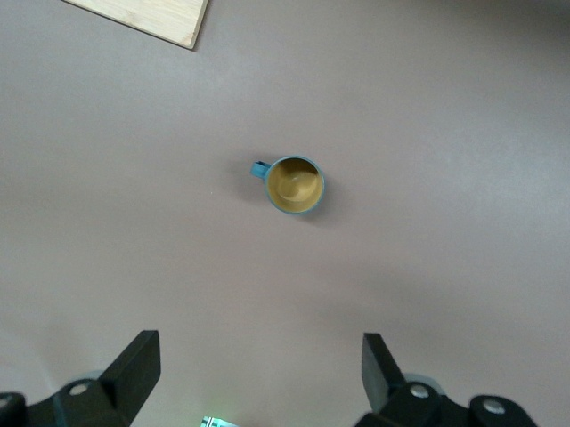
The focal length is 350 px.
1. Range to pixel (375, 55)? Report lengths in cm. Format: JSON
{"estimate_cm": 53.0}
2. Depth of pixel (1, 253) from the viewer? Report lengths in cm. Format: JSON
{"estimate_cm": 61.8}
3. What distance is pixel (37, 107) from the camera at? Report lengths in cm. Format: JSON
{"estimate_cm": 56.6}
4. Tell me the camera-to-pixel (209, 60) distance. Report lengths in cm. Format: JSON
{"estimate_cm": 54.2}
